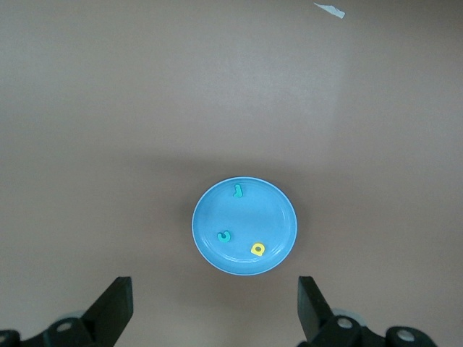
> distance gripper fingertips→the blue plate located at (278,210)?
38.6 centimeters
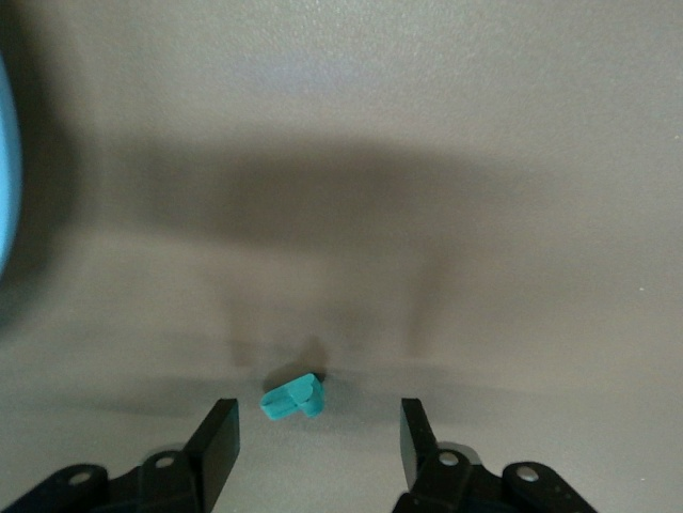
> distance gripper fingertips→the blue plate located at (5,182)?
12.7 centimeters
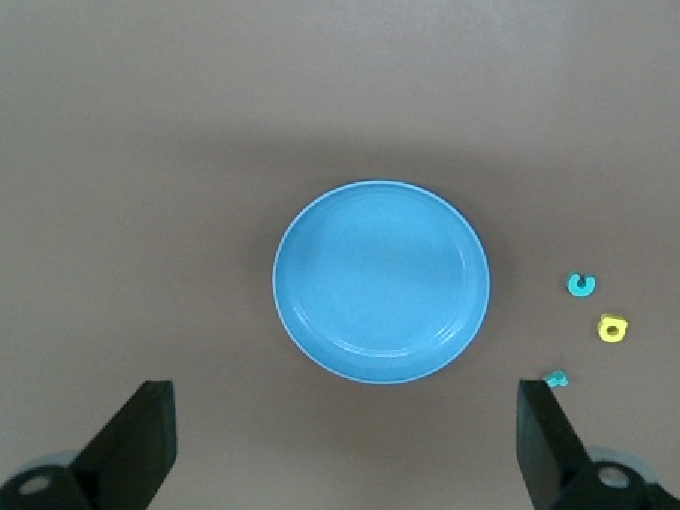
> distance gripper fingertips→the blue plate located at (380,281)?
38.8 centimeters
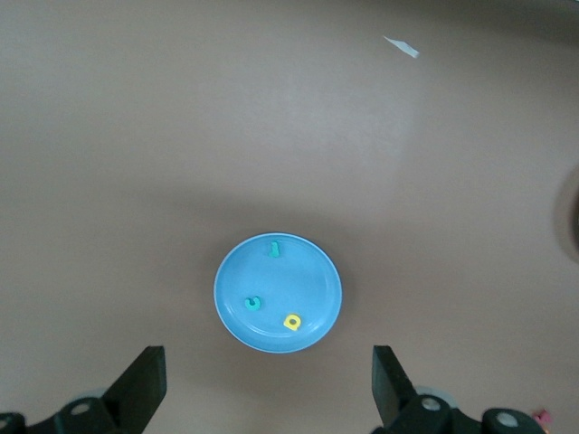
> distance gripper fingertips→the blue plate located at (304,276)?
39.7 centimeters
